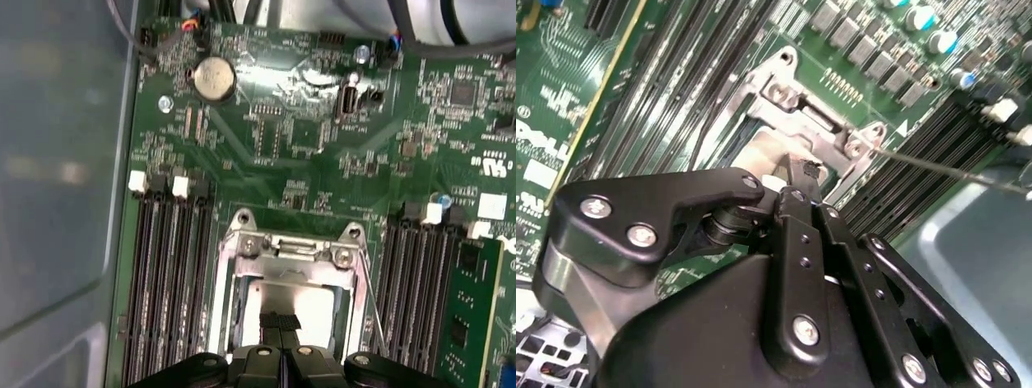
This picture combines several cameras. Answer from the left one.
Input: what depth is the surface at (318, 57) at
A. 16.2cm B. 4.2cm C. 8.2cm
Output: A
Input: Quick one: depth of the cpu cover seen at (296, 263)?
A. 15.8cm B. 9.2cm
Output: A
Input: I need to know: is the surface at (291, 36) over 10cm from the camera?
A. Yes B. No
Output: A
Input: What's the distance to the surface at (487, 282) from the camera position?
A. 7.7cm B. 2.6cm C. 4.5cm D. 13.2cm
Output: D
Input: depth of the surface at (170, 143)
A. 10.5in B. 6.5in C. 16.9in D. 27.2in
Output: B
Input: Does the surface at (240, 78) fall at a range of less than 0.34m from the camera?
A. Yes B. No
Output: A
